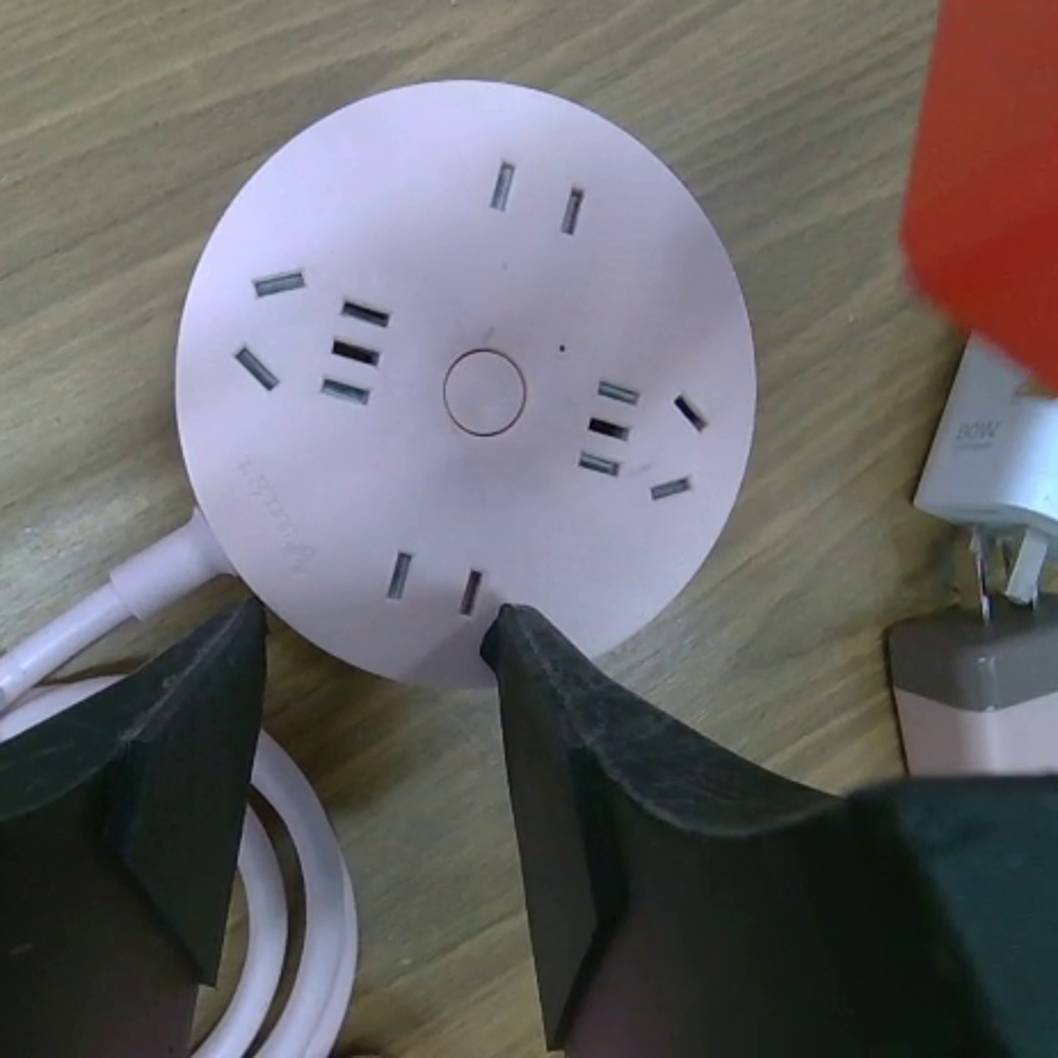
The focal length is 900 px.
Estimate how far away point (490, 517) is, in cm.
14.8
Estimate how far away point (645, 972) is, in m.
0.06
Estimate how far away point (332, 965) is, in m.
0.17
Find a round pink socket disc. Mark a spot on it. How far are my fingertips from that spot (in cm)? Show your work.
Where the fingertips would meet: pixel (378, 620), depth ≈ 14.9 cm
Round pink socket disc: pixel (465, 387), depth ≈ 14.6 cm
Ahead = object depth - fingertip depth = 14.6 - 14.9 = -0.3 cm
Right of the fingertips ≈ 1.4 cm
Down from the fingertips ≈ -3.8 cm
Straight-line distance = √(ahead² + right² + down²) = √((-0.3)² + 1.4² + (-3.8)²) = 4.1 cm
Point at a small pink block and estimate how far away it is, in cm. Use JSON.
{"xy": [1013, 693], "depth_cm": 17.5}
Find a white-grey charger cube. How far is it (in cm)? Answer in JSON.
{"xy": [1045, 476], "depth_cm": 17.0}
